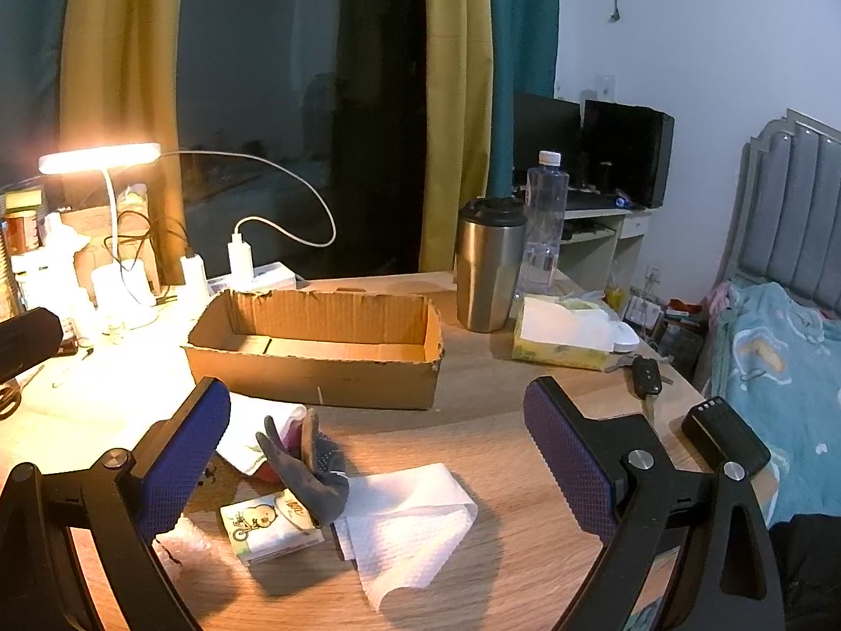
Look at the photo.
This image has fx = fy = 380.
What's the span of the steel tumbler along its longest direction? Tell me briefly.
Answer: Estimated 175 mm.
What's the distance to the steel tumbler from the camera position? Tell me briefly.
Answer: Depth: 427 mm.
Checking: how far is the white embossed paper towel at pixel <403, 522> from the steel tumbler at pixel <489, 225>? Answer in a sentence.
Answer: The distance is about 326 mm.
